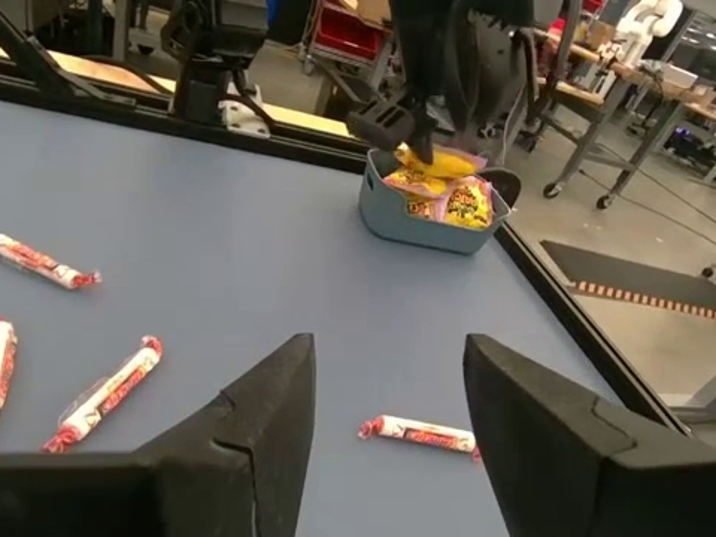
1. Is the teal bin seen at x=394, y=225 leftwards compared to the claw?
No.
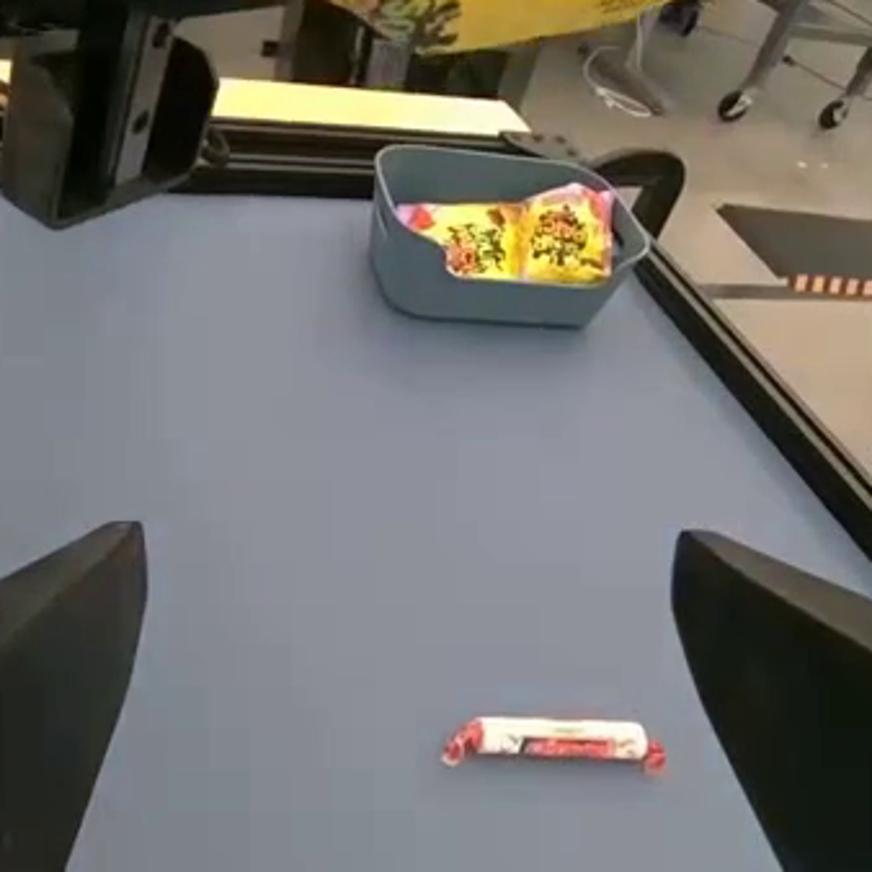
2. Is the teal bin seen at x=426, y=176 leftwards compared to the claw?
No.
